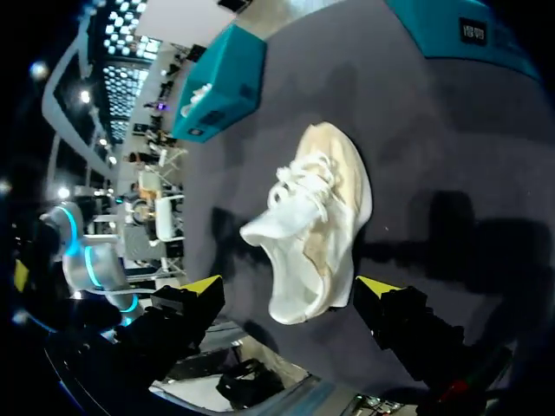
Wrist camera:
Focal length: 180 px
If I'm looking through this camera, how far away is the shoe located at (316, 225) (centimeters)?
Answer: About 19.1 centimeters from the camera.
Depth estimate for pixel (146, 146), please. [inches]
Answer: Close to 173.7 inches.
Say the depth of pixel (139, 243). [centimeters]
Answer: Close to 218.4 centimeters.
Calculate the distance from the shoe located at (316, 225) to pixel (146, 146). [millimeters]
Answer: ~6752 millimeters
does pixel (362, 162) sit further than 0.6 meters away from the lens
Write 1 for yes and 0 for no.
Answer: 0
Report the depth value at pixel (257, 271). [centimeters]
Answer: 41.9 centimeters, roughly.
